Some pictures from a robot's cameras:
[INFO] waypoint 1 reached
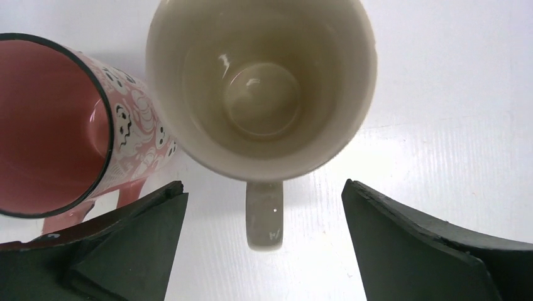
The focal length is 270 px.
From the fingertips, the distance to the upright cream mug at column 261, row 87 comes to 118 millimetres.
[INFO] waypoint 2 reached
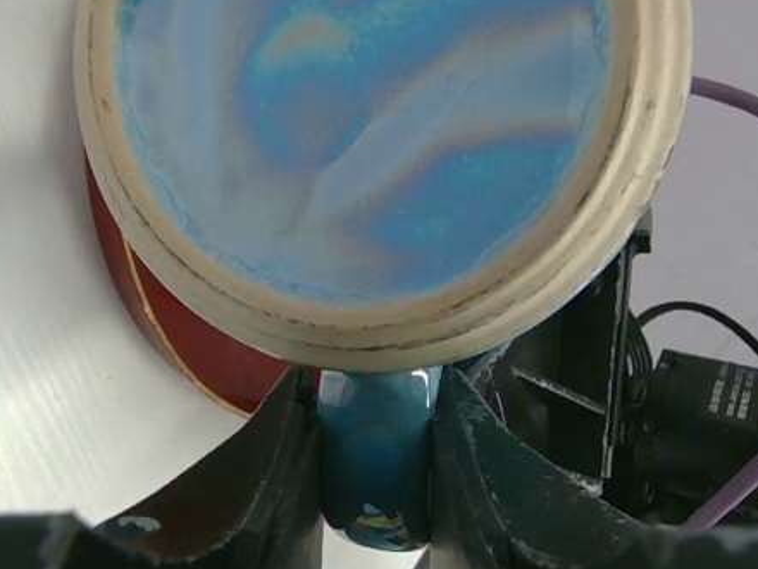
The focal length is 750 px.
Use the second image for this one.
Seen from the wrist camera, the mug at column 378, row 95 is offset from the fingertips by 1 millimetre to the left.
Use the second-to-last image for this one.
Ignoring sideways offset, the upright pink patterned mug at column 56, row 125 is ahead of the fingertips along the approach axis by 58 millimetres.
